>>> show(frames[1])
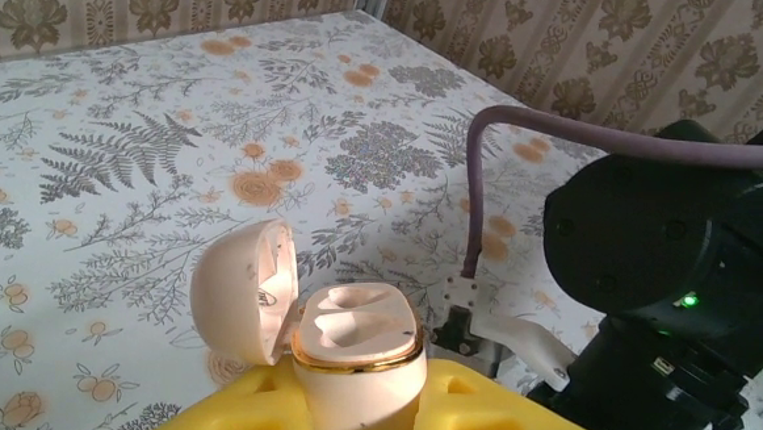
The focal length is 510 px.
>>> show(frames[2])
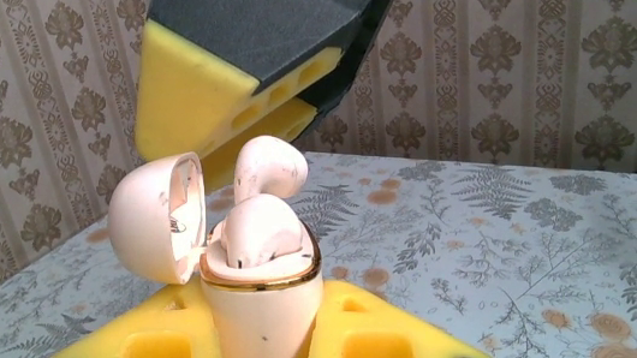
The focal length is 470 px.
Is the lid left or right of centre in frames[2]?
left
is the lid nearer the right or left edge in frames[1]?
left
